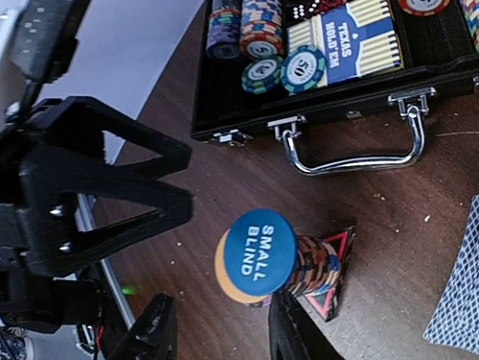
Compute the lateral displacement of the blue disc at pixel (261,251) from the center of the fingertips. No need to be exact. right: 2 centimetres
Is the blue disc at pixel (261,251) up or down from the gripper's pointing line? down
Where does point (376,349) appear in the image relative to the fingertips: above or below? below
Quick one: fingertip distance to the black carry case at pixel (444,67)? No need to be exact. 17 centimetres
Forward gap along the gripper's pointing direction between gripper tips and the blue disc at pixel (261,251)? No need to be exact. 6 centimetres
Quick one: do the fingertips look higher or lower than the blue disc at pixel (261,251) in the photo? lower
